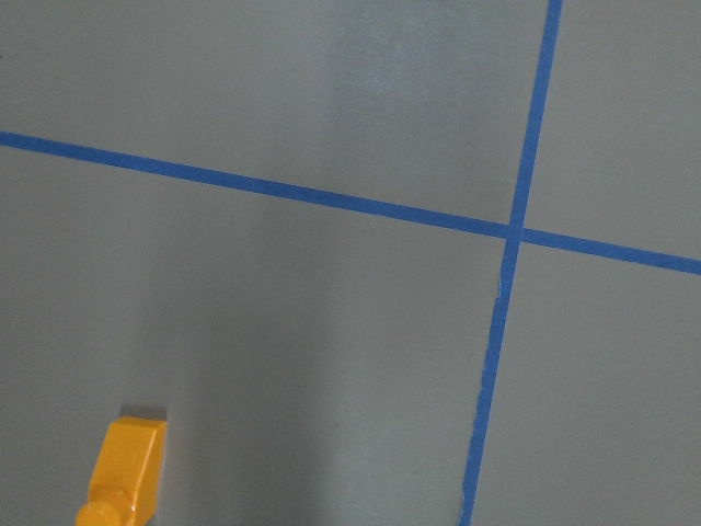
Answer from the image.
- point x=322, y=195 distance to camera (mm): 353
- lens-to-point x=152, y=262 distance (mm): 351
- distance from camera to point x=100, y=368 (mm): 348
